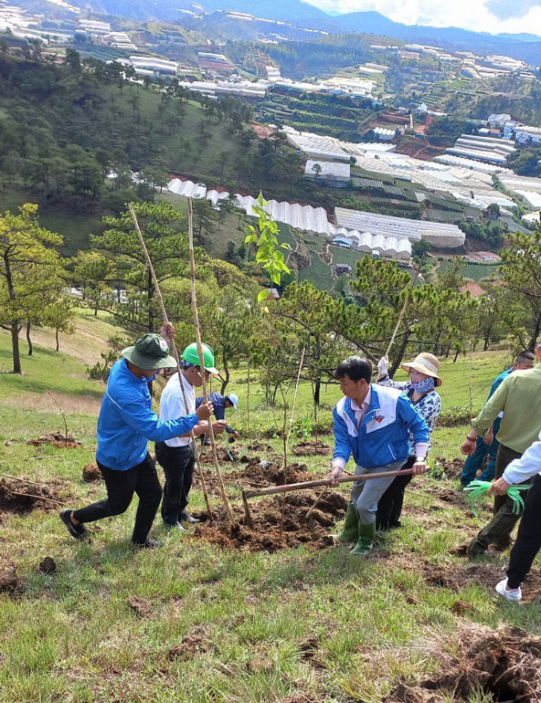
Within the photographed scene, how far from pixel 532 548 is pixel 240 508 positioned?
11.4 ft

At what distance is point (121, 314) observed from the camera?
26.5 meters

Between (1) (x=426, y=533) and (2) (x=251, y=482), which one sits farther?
(2) (x=251, y=482)

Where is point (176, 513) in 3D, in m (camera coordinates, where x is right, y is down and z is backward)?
(-1.06, 1.84, -5.93)

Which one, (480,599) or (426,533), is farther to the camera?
(426,533)

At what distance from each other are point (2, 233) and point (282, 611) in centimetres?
2455

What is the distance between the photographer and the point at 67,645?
3529 mm

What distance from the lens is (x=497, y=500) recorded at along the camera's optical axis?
19.2ft

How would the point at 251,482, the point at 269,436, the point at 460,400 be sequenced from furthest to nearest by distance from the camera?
1. the point at 460,400
2. the point at 269,436
3. the point at 251,482

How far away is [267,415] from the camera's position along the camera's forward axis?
61.9 ft

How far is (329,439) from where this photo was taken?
15.2 metres

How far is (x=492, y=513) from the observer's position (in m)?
6.80

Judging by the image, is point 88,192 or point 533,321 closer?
point 533,321

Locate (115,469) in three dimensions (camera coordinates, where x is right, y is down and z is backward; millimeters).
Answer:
(-1444, 1103, -4879)

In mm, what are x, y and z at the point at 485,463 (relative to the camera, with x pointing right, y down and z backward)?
(4047, 2105, -9844)

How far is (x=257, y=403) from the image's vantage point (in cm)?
2502

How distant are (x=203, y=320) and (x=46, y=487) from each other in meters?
20.5

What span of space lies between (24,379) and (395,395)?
76.0ft

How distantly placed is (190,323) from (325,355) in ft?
36.2

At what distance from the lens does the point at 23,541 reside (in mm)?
5305

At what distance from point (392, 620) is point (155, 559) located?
2322 millimetres

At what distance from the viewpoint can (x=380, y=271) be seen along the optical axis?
48.6 feet

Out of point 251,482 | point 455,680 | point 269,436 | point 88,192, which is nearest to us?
point 455,680
